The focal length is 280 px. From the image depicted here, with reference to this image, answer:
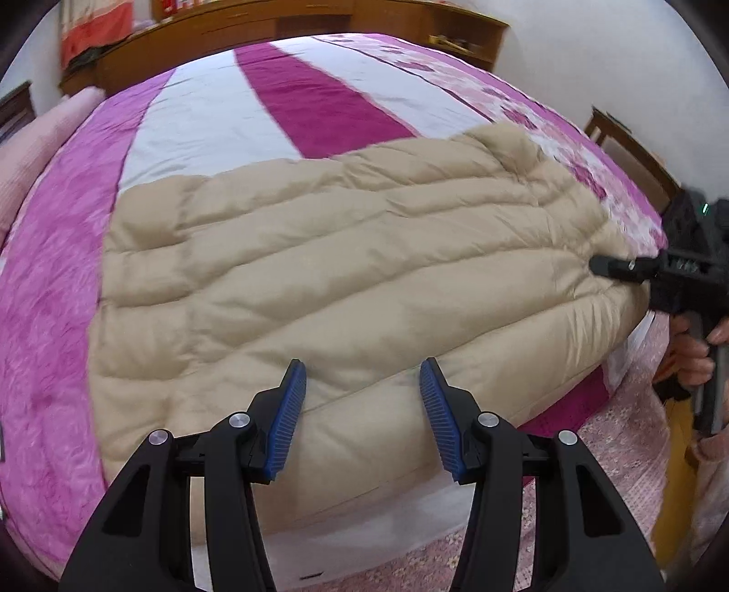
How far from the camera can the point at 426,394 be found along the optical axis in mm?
107

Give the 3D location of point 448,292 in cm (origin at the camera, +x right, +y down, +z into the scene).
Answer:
(4.6, -0.3, 14.5)

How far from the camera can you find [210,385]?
116mm

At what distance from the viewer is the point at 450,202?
186 mm

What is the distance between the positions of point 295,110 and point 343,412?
480 millimetres

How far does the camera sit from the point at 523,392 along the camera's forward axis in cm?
12.7

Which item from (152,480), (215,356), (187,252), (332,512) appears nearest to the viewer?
(152,480)

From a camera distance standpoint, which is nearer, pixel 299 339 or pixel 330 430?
pixel 330 430

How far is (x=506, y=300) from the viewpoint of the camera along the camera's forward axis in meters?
0.146

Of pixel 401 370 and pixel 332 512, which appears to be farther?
pixel 401 370

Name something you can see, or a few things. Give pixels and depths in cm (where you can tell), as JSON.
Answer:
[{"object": "beige quilted puffer jacket", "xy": [342, 273], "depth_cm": 14.8}, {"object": "wooden chair", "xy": [638, 150]}]

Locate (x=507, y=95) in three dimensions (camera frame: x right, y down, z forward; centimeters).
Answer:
(42.4, -59.0, 57.8)

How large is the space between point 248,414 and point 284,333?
5.9 cm

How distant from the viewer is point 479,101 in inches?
19.36

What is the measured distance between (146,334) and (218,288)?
0.174 ft

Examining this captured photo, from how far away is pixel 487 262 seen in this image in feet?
0.522

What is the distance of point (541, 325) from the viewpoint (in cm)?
13.9

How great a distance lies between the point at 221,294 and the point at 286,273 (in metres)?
0.038
